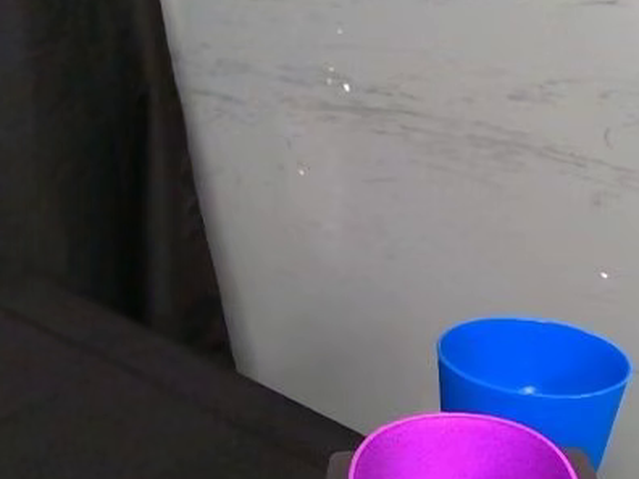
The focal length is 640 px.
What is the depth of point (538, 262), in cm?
63.0
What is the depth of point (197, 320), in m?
0.935
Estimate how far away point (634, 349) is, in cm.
59.6
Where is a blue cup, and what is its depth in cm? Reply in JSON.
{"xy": [544, 374], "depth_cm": 24.6}
